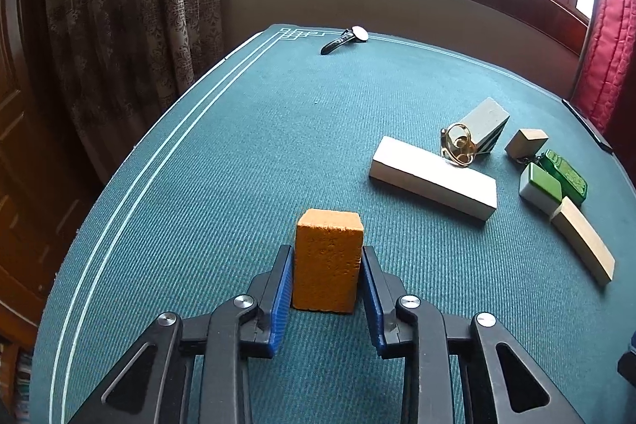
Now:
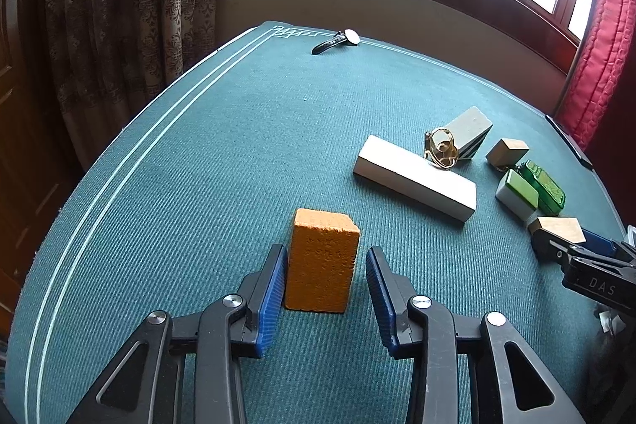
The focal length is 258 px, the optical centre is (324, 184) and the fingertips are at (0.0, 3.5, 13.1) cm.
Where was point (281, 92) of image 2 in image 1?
[291, 97]
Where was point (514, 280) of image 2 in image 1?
[538, 278]
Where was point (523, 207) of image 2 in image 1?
[547, 202]
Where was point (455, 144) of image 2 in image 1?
[472, 140]
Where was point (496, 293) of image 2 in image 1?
[519, 294]
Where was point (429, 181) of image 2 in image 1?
[447, 181]
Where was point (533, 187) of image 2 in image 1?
[555, 178]
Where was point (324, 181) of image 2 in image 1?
[339, 188]
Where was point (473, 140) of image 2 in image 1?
[490, 133]
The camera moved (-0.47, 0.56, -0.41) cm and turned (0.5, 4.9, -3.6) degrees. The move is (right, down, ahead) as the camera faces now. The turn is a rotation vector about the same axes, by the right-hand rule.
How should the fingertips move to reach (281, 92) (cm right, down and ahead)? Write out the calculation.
Same point in image 1: (291, 97)
Lens distortion: small
With the camera's turn undone = (291, 97) rotated by (-0.5, -4.9, 3.6) degrees = (274, 96)
Shift in x = 274 − 281 = -7 px, too small to triangulate
Estimated depth ≈ 23.9 cm
Right of the camera ≈ -4.3 cm
Down from the camera ≈ -9.1 cm
From the fingertips = (right, down, depth) − fingertips = (-4.3, -9.1, 23.9) − (0.0, 3.5, 13.1) = (-4.3, -12.6, 10.8) cm
If I closed now, would that point be between the fingertips? no
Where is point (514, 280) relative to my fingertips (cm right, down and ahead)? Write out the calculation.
Same point in image 1: (538, 278)
Lens distortion: too large to triangulate
Estimated depth ≈ 13.6 cm
Right of the camera ≈ 13.4 cm
Down from the camera ≈ 6.7 cm
From the fingertips = (right, down, depth) − fingertips = (13.4, 6.7, 13.6) − (0.0, 3.5, 13.1) = (13.4, 3.2, 0.5) cm
If I closed now, would that point be between the fingertips? no
